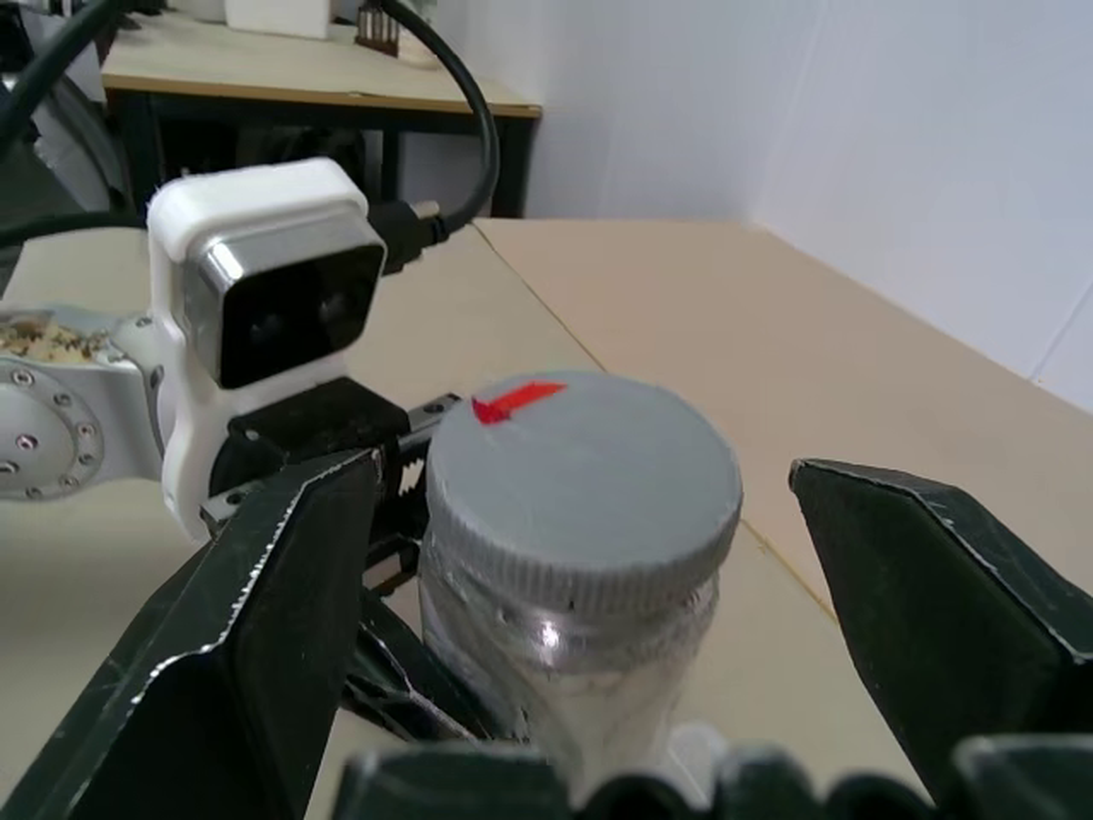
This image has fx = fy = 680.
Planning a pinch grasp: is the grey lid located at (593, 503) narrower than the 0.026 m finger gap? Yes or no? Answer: No.
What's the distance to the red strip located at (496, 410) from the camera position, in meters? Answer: 0.108 m.
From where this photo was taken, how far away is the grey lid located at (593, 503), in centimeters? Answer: 9.3 cm.
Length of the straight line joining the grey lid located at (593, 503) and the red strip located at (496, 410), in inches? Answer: 1.0 in.
